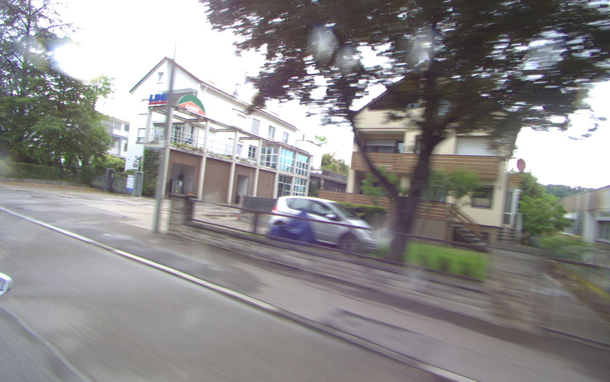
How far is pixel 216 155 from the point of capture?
86.1 ft

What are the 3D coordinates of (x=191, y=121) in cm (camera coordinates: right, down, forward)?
(-945, -619, 2584)

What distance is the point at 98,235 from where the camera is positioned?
7665 millimetres

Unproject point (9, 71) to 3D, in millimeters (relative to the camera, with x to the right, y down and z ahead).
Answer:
(-20824, -8642, 21969)

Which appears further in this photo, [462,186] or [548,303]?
[462,186]

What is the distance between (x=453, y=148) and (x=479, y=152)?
1.35 metres

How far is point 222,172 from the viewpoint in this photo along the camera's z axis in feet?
89.0

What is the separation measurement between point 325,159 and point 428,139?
39650mm

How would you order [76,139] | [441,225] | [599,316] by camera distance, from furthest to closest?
[76,139]
[441,225]
[599,316]

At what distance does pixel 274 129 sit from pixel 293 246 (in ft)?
104

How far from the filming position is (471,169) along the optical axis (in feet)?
56.1

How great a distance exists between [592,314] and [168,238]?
9.35 meters

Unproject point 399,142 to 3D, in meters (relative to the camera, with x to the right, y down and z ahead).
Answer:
(6.23, -3.69, 21.03)

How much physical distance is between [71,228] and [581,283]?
13752mm

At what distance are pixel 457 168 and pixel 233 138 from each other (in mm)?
21868

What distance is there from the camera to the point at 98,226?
8.92 meters

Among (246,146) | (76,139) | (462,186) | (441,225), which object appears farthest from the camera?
(246,146)

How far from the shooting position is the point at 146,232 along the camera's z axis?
8.70 metres

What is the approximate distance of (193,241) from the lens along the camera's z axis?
321 inches

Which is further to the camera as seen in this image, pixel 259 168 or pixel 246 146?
pixel 246 146

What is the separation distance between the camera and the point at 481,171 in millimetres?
16930

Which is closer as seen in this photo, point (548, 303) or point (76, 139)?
point (548, 303)

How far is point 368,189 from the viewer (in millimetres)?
15611
